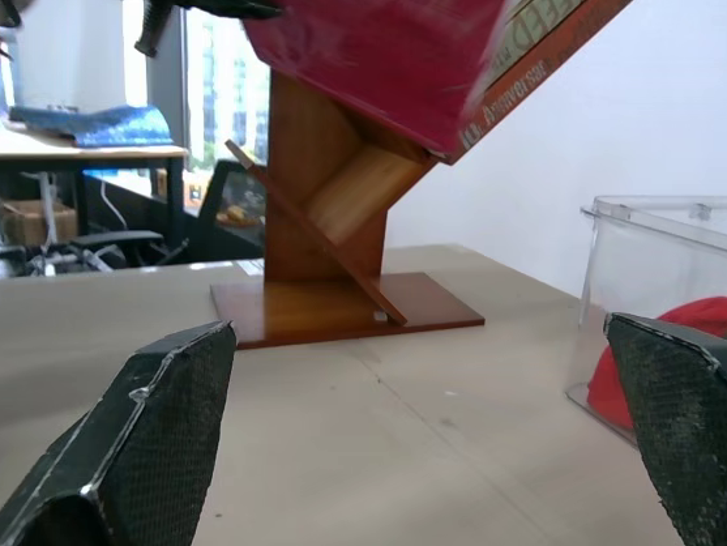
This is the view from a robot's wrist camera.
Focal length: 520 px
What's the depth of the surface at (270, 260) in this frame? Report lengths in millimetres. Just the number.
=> 636
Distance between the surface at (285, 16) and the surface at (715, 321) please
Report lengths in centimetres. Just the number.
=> 37.1
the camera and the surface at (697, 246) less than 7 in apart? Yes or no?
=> No.
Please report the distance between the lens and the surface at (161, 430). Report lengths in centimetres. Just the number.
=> 7.0
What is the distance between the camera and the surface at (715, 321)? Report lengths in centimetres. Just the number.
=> 34.4
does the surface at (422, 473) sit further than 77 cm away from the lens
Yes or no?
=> No.
